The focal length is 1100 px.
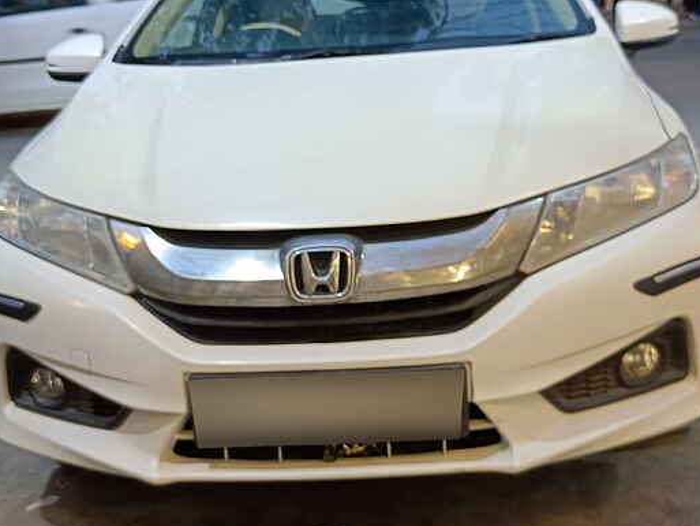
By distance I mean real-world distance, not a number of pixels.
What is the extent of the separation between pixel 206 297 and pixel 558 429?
797mm

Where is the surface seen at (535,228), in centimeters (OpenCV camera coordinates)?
(39, -7, 230)

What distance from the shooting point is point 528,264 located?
7.48 ft

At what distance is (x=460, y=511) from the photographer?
8.98ft

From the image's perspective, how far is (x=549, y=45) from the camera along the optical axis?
3.12 metres

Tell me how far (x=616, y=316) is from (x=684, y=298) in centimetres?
19

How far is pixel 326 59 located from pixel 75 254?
3.52ft

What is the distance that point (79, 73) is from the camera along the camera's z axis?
3886 millimetres

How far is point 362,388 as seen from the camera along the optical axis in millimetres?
2238

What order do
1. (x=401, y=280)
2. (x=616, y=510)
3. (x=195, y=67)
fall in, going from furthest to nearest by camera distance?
(x=195, y=67)
(x=616, y=510)
(x=401, y=280)

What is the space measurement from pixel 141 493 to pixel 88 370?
662mm

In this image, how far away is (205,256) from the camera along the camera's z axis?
232 centimetres

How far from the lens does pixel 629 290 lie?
7.61ft

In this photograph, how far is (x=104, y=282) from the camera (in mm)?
2385

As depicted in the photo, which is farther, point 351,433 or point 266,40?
point 266,40

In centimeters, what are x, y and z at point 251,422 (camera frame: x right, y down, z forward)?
(-20, 33, 228)

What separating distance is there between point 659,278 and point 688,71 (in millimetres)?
9530

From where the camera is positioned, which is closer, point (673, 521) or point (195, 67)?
point (673, 521)

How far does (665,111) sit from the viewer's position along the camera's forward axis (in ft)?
9.17

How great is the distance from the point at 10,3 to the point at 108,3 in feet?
2.73

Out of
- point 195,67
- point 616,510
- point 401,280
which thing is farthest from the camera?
point 195,67

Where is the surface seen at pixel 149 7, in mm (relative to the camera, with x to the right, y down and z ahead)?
(-682, -868, 3737)

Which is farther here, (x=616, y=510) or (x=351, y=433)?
(x=616, y=510)
